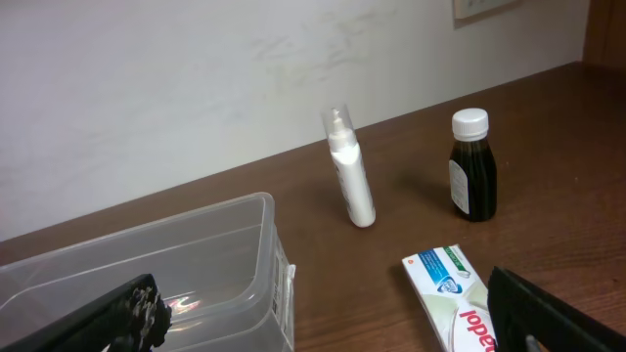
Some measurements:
Question: Does the dark bottle @ (472, 162) sit sideways between the white spray bottle @ (337, 123) and the image's left edge?
Answer: no

Question: After rotating the image 360 degrees, does the white spray bottle @ (337, 123) appear to the left of the dark bottle @ (472, 162)?
Answer: yes

